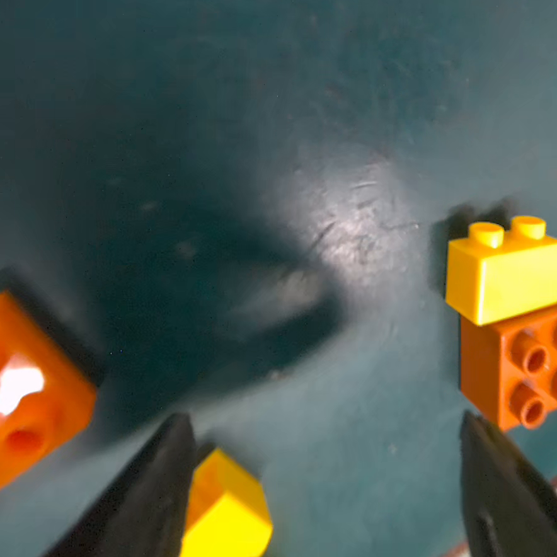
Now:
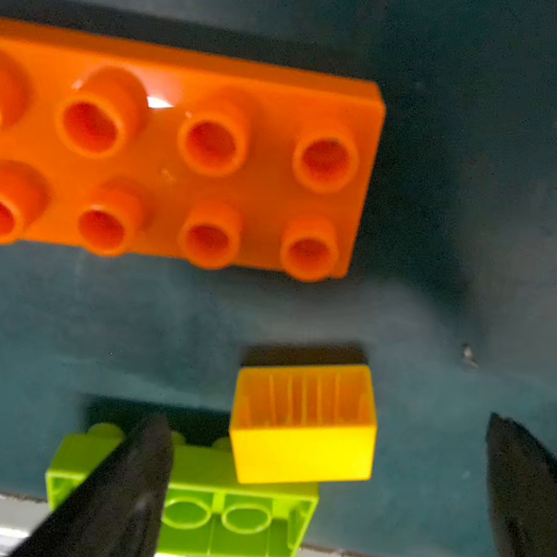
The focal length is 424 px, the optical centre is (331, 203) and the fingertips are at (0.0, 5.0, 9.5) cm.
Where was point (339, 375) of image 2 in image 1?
[200, 477]
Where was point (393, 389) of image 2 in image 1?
[262, 446]
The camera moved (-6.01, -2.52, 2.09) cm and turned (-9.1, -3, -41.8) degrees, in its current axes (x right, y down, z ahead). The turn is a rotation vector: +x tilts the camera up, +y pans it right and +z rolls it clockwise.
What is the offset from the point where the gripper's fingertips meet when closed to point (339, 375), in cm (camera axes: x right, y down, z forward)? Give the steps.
Match in image 1: (200, 477)
Lens distortion: small
Without the rotation = (200, 477) rotated by (9.1, 3, 41.8) degrees = (116, 258)
Parallax in x = 116 − 339 = -223 px
Pixels from centre = 116 − 331 = -215 px
Depth = (focal length × move right − pixels from centre × move ahead) / parallax = (424 × (-6.01) − (-215) × 2.09) / (-223) = (-2548.24 − (-449.35)) / (-223) = -2098.89 / (-223) = 9.4 cm
Right of the camera ≈ 0.2 cm
Down from the camera ≈ 3.6 cm
Offset = (right, down, depth) − fingertips = (0.2, 3.6, 9.4) − (0.0, 5.0, 9.5) = (0.2, -1.4, -0.1) cm
Between the fingers? maybe
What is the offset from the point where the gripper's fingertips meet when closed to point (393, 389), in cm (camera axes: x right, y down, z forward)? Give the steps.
Match in image 1: (262, 446)
Lens distortion: small
Without the rotation = (262, 446) rotated by (9.1, 3, 41.8) degrees = (175, 276)
Parallax in x = 175 − 393 = -218 px
Pixels from centre = 175 − 331 = -156 px
Depth = (focal length × move right − pixels from centre × move ahead) / parallax = (424 × (-6.01) − (-156) × 2.09) / (-218) = (-2548.24 − (-326.04)) / (-218) = -2222.2 / (-218) = 10.2 cm
Right of the camera ≈ 1.5 cm
Down from the camera ≈ 4.2 cm
Offset = (right, down, depth) − fingertips = (1.5, 4.2, 10.2) − (0.0, 5.0, 9.5) = (1.5, -0.8, 0.7) cm
Between the fingers? maybe
